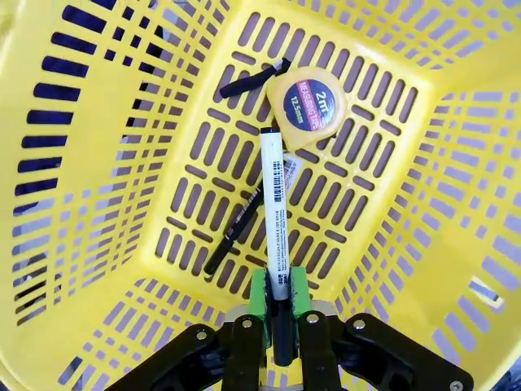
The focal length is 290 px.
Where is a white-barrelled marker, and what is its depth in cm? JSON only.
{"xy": [272, 155], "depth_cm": 12.7}
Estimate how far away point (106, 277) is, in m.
0.228
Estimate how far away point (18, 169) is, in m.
0.102
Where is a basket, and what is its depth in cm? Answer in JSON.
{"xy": [131, 166], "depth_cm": 19.9}
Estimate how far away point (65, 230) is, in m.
0.153
